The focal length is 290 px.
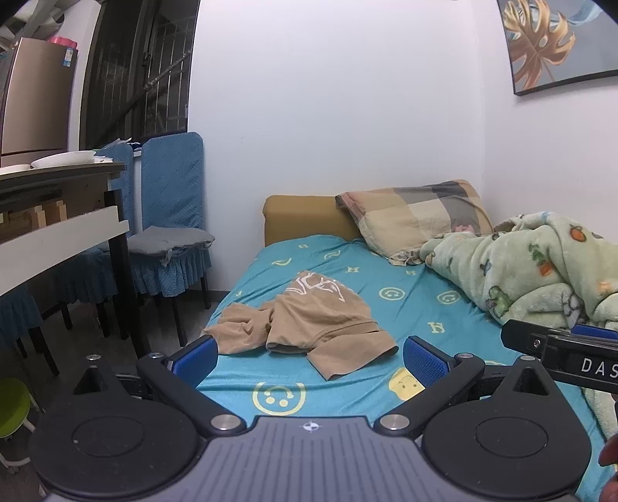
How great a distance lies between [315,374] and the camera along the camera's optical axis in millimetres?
423

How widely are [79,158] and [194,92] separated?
0.951 metres

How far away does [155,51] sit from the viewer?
116.5 cm

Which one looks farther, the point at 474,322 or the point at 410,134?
the point at 410,134

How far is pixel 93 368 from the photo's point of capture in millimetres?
72

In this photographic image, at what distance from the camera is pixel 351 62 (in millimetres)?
1119

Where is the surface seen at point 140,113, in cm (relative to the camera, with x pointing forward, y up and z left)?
(128.3, 91.1, 100.0)

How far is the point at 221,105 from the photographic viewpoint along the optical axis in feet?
3.924

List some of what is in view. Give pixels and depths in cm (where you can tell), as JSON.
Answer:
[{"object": "plaid pillow", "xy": [416, 216], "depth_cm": 107.0}, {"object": "table", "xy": [58, 246]}, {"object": "teal patterned sheet", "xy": [416, 308], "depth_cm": 64.4}, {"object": "tan headboard", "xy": [304, 216], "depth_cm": 120.8}, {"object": "crumpled tan T-shirt", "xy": [309, 324], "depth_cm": 48.0}]

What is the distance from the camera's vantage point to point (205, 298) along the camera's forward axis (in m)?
1.436

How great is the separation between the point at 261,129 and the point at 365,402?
1.253 metres

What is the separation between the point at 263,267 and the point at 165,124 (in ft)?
3.615

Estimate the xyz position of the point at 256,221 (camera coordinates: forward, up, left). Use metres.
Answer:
(1.370, 0.232, 0.266)

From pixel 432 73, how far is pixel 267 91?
83.7 centimetres

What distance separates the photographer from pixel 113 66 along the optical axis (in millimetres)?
1169

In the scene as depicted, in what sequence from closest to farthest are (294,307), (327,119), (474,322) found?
1. (294,307)
2. (474,322)
3. (327,119)

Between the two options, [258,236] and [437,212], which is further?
[258,236]

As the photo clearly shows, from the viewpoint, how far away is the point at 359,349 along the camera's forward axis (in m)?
0.448
